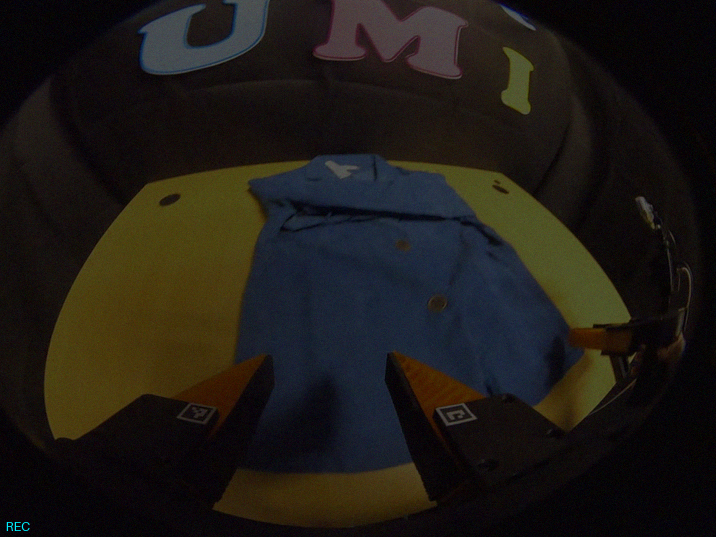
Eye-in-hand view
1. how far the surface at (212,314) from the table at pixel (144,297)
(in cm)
11.8 centimeters.
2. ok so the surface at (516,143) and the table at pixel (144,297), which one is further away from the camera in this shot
The surface at (516,143).
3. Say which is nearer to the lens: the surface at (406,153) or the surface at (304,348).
The surface at (304,348).
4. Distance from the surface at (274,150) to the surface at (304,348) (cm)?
55.5 centimeters.
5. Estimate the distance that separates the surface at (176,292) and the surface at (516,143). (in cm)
99.8 centimeters.
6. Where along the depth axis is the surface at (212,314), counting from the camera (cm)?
23.7 centimeters.
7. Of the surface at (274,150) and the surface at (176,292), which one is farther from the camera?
The surface at (274,150).
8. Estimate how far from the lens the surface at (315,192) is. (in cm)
36.5 centimeters.
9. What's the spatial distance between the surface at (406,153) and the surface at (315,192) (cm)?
40.5 centimeters.
